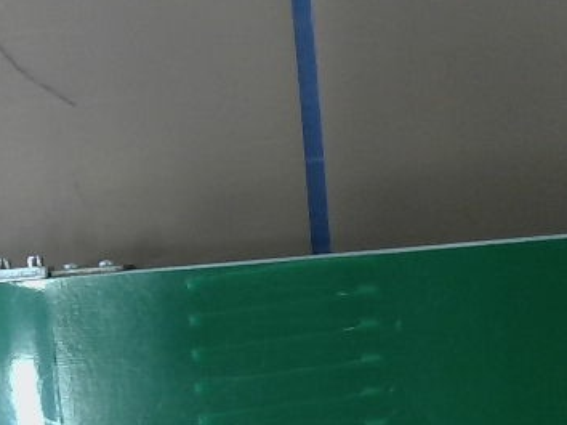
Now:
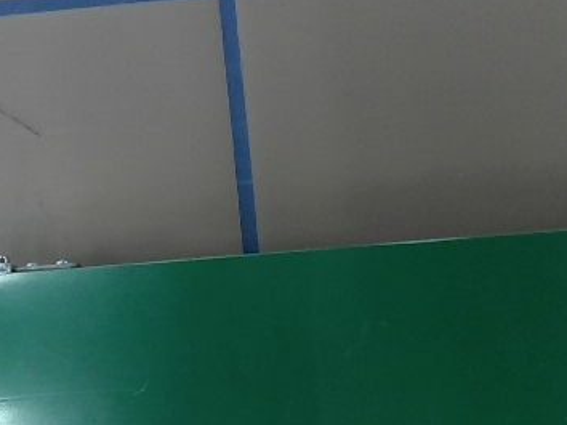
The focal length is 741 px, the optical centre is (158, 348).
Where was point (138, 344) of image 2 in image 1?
[195, 359]
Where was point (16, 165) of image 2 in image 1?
[48, 142]
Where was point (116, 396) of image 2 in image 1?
[169, 420]
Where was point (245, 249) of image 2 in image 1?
[315, 240]
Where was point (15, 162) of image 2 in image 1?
[46, 138]
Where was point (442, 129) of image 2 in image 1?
[550, 94]
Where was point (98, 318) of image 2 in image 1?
[148, 330]
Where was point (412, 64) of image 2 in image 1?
[516, 16]
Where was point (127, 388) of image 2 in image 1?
[182, 411]
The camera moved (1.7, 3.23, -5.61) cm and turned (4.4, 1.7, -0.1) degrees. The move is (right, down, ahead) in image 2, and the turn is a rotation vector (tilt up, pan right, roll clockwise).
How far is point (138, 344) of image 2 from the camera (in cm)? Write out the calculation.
Same point in image 1: (195, 359)
Lens distortion: small
With the camera's turn undone = (195, 359) rotated by (-4.4, -1.7, 0.1) degrees = (173, 416)
Disparity in y = 416 - 344 = 72 px
Pixels from centre = 416 - 348 = 68 px
Depth = (focal length * move down - pixels from centre * move ahead) / disparity = (741 * 3.23 - 68 * (-5.61)) / 72 = (2393.43 - (-381.48)) / 72 = 2774.91 / 72 = 38.5 cm
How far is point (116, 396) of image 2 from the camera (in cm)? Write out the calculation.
Same point in image 1: (169, 420)
Lens distortion: small
With the camera's turn undone = (169, 420) rotated by (-4.4, -1.7, 0.1) degrees = (147, 478)
Disparity in y = 478 - 396 = 82 px
Pixels from centre = 478 - 348 = 130 px
Depth = (focal length * move down - pixels from centre * move ahead) / disparity = (741 * 3.23 - 130 * (-5.61)) / 82 = (2393.43 - (-729.3)) / 82 = 3122.73 / 82 = 38.1 cm
